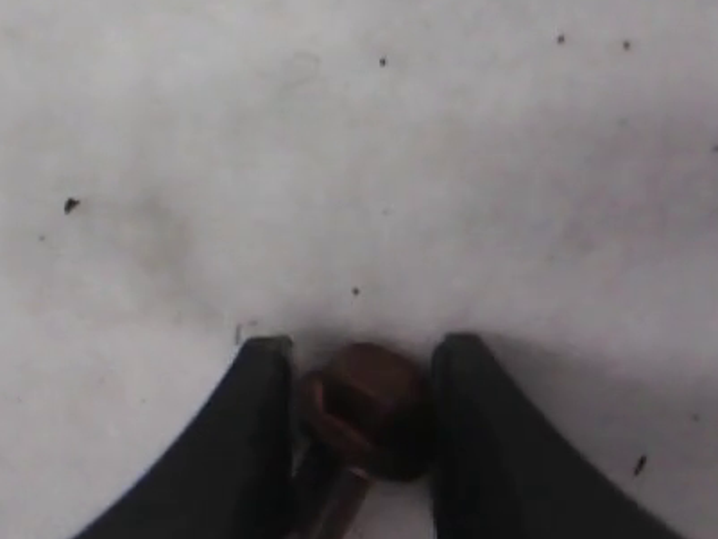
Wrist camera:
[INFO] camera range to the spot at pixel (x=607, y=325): 4.6 in.
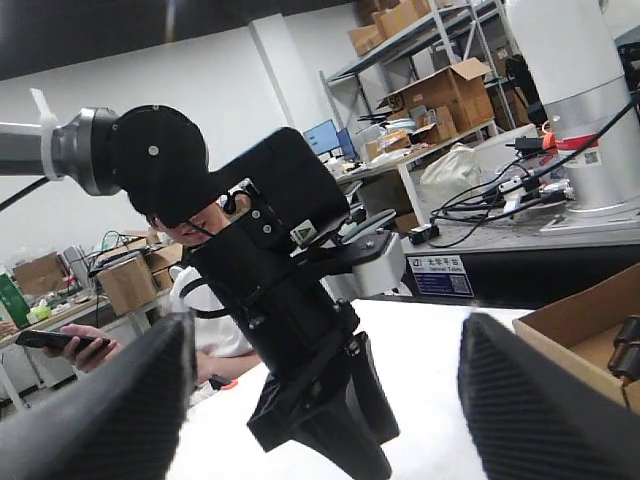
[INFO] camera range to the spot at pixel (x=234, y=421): 23.7 in.
